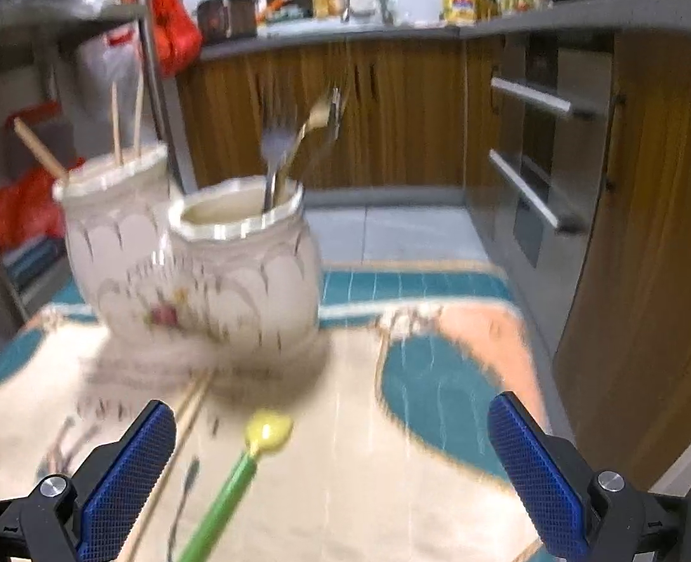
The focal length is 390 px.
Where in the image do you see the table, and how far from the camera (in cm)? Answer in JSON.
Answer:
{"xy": [428, 508], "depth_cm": 15.4}

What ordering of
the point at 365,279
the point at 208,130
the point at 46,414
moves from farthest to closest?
the point at 208,130, the point at 365,279, the point at 46,414

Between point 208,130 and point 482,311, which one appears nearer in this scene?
point 482,311

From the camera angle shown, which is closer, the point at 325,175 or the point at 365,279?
the point at 365,279

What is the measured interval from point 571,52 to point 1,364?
896 millimetres

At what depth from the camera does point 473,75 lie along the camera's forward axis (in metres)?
1.243

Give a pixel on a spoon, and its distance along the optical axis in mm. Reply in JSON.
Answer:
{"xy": [210, 513], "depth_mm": 152}

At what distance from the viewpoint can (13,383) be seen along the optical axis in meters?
0.224

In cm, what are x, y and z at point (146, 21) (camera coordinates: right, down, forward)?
(-43.0, -57.8, 63.7)

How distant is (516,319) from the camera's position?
263 millimetres

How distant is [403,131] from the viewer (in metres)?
1.502

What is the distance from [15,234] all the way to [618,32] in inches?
37.74

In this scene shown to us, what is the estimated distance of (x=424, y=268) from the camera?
319 millimetres

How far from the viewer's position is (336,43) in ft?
4.332

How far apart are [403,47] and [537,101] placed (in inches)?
35.23

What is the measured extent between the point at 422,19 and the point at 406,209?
1027 millimetres

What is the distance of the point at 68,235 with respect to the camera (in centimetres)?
19.8

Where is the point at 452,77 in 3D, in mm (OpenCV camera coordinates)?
(426, -808, 1359)

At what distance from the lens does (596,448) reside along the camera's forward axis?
0.490 metres
